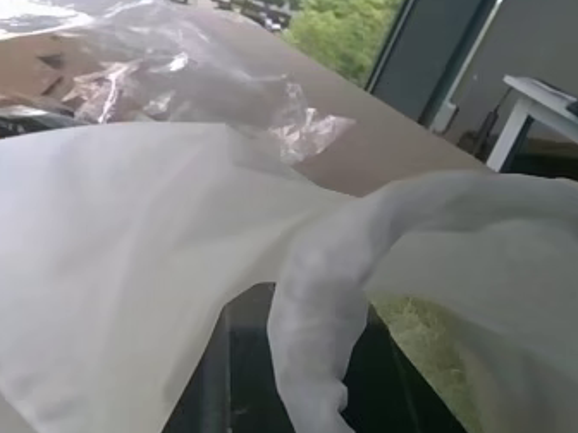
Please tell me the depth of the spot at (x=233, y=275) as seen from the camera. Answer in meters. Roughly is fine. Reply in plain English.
0.10 m.
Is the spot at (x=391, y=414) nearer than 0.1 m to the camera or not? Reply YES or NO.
YES.
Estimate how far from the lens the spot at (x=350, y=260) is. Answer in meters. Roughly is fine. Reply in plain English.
0.07 m from the camera.
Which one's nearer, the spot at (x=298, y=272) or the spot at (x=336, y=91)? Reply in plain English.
It looks like the spot at (x=298, y=272) is nearer.
